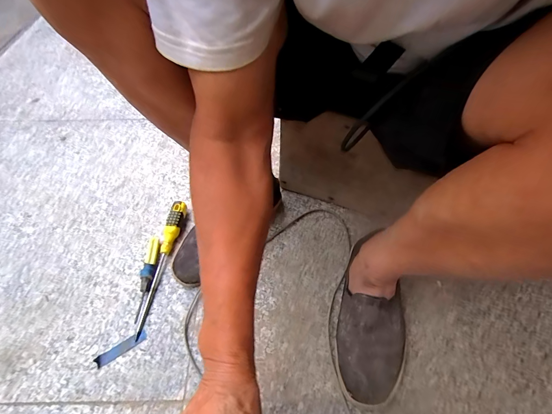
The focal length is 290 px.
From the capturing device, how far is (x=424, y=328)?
1.519 ft

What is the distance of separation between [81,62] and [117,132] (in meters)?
0.346

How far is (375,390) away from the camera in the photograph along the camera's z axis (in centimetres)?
39.0

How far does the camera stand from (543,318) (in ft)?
1.534

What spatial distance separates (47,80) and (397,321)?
109.3cm

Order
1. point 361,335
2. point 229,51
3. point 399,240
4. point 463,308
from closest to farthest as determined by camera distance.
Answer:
point 229,51 → point 399,240 → point 361,335 → point 463,308

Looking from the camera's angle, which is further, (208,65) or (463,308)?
(463,308)

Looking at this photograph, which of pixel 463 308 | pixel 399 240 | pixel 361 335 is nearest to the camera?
pixel 399 240

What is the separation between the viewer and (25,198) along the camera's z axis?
602mm

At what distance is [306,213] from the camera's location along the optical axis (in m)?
0.587

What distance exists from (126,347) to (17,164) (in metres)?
0.513

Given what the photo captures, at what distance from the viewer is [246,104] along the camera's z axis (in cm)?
26.0

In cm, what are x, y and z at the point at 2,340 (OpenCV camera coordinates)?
(-41.3, 20.2, 44.3)

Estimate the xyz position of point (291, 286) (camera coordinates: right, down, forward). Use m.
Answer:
(0.026, 0.137, 0.504)

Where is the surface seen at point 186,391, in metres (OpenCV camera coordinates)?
(-0.125, 0.259, 0.410)

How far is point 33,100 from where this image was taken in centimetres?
79.2

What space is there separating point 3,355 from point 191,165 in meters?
0.432

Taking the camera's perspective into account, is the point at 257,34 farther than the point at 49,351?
No

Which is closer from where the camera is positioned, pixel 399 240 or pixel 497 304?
pixel 399 240

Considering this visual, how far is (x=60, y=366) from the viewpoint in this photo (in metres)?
0.424

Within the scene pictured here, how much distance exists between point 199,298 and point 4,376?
282mm

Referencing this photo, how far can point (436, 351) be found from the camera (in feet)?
1.455

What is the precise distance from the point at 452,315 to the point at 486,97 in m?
0.392
